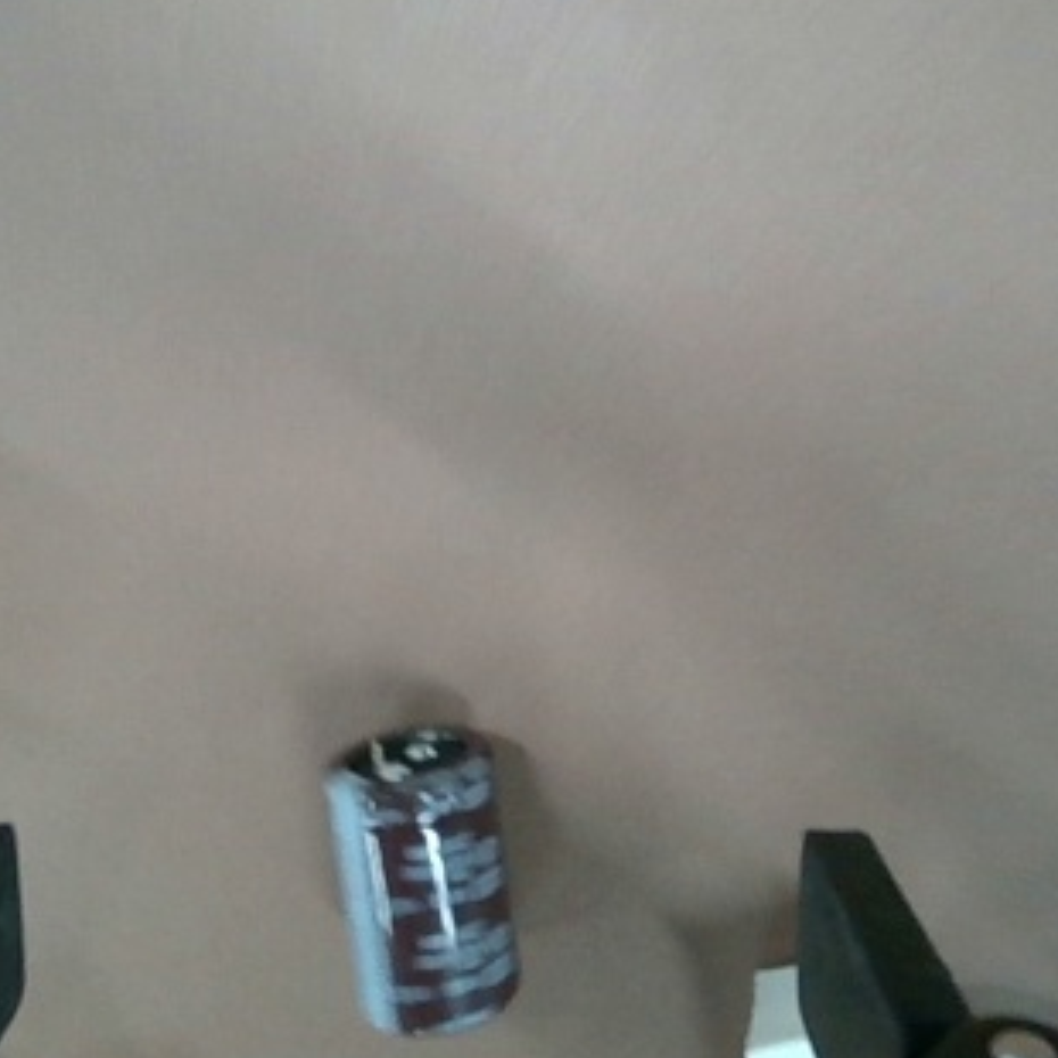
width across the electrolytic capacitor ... 3.0 centimeters
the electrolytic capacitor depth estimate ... 23.4 centimeters
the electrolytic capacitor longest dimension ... 5.3 centimeters
